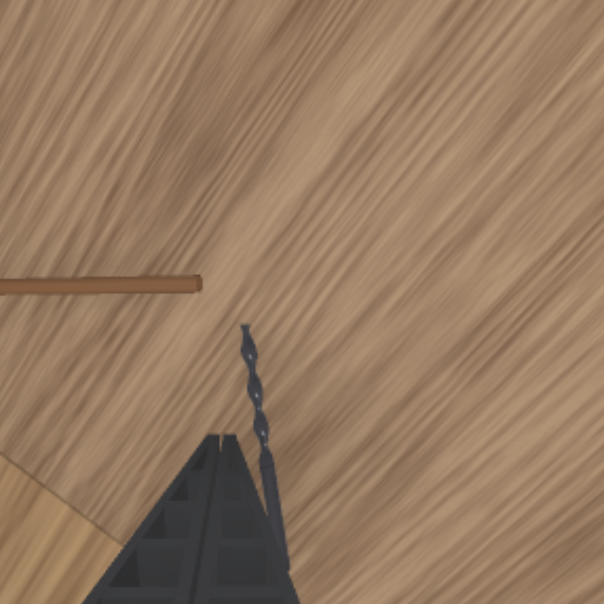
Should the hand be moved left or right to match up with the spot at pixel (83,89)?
left
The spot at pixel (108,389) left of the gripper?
yes
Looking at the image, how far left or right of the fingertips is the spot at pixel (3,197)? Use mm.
50 mm to the left
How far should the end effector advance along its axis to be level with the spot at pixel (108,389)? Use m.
0.011 m
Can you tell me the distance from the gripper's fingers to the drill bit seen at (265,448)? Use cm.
1.0 cm
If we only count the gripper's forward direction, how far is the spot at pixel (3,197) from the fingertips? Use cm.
2.0 cm
